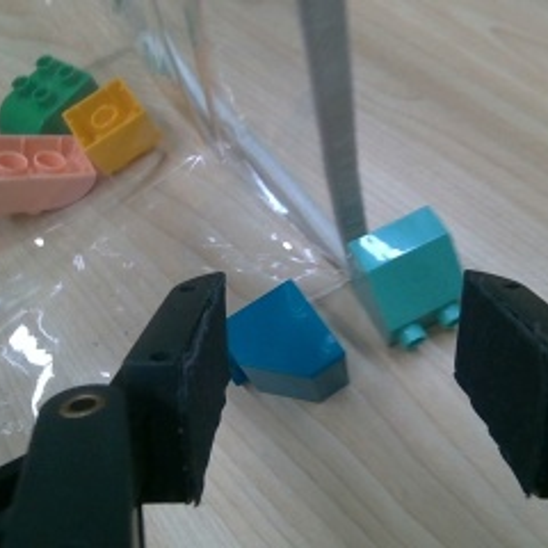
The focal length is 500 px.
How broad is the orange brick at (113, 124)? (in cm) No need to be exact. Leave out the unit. 3
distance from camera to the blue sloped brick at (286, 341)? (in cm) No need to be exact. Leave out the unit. 15
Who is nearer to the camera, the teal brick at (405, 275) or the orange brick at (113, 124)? teal brick
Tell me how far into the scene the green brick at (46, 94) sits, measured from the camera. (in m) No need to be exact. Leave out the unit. 0.23
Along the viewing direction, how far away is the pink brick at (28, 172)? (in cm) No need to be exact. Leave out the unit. 21
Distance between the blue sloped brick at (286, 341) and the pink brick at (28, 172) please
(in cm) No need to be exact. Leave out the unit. 15
